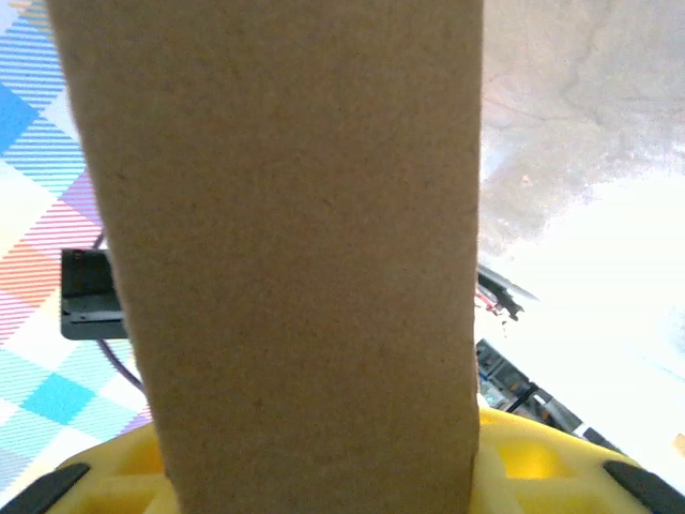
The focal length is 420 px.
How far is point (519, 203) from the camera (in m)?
0.23
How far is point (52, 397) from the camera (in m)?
0.73
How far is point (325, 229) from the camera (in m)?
0.05
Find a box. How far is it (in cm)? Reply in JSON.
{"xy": [300, 236], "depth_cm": 5.4}
